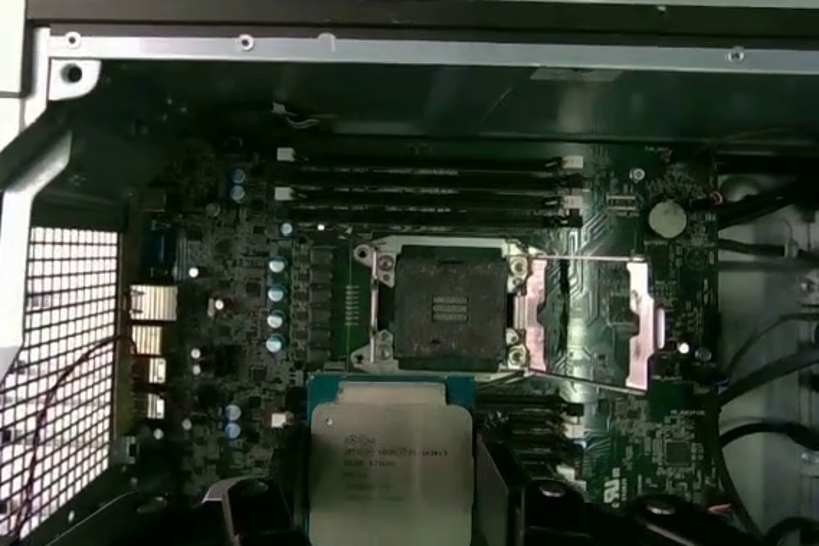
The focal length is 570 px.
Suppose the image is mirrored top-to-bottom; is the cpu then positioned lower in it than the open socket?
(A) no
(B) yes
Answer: (A)
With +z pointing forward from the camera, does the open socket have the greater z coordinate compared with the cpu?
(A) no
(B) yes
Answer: (B)
